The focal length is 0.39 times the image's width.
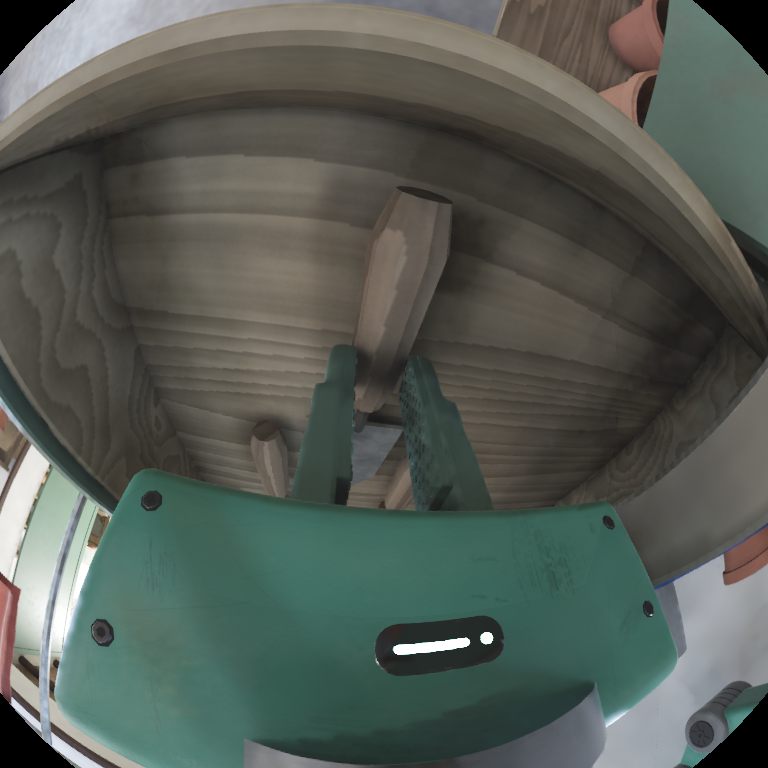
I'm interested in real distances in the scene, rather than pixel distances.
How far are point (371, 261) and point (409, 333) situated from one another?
0.033 metres

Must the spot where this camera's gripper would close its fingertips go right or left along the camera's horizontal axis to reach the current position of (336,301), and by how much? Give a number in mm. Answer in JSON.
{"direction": "left", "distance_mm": 21}

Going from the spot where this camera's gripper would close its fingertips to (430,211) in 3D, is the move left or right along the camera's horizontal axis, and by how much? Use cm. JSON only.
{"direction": "right", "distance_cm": 1.8}

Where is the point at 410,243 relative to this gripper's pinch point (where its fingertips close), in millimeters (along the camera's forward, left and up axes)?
(-60, -12, 30)

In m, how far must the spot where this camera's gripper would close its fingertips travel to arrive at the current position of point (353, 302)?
0.031

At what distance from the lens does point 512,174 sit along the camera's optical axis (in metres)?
0.099

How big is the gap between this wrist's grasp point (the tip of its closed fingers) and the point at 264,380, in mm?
86

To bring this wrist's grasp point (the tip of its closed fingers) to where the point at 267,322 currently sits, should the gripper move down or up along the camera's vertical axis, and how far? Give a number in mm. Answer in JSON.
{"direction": "up", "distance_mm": 20}

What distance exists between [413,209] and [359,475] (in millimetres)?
231

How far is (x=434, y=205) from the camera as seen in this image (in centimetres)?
7.9

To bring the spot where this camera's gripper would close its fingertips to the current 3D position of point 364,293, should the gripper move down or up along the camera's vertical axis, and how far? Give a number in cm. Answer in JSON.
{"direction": "up", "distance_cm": 2.0}

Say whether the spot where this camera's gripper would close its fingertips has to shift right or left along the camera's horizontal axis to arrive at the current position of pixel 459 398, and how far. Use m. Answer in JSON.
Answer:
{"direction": "right", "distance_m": 0.055}

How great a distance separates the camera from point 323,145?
9.2 centimetres

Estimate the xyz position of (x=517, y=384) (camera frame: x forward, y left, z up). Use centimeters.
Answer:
(19.1, -9.2, 0.0)

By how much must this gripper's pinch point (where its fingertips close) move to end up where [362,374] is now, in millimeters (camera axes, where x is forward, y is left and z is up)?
(-12, 7, -9)

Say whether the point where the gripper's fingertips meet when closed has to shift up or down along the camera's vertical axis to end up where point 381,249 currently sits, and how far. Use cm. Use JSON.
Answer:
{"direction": "up", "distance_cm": 3.0}

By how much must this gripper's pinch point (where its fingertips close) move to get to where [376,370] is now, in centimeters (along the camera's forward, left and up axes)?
(-1.7, 0.0, -0.8)

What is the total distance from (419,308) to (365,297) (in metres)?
0.021

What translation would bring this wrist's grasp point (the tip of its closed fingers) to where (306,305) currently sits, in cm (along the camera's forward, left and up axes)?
(0.2, 3.7, 2.7)

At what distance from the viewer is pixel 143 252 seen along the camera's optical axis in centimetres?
11.5
